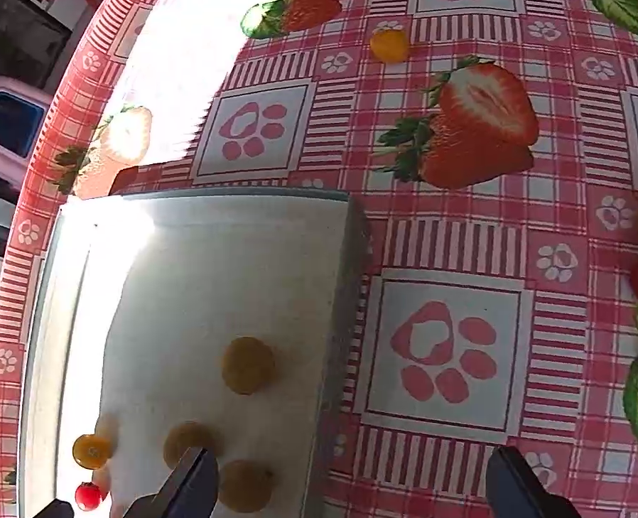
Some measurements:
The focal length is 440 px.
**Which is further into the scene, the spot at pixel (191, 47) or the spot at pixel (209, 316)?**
the spot at pixel (191, 47)

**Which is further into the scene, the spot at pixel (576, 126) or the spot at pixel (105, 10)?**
the spot at pixel (105, 10)

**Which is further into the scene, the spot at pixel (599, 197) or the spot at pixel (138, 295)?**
the spot at pixel (138, 295)

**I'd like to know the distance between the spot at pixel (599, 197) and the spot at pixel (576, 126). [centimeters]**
4 cm

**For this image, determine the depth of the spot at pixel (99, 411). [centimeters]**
24 cm

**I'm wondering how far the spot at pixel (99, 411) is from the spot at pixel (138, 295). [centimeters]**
8 cm

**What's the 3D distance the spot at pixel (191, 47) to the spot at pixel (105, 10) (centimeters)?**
10 cm

